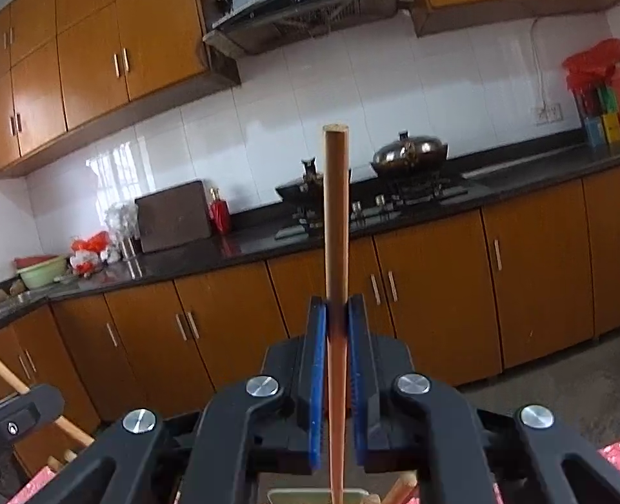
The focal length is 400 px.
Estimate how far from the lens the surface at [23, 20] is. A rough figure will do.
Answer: About 149 cm from the camera.
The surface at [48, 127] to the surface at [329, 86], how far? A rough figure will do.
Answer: They're about 143 cm apart.
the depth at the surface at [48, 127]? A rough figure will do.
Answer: The depth is 161 cm.
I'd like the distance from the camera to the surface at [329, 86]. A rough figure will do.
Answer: About 173 cm from the camera.
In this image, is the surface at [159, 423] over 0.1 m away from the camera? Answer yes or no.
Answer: no
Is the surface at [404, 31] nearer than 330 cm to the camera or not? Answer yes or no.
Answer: yes
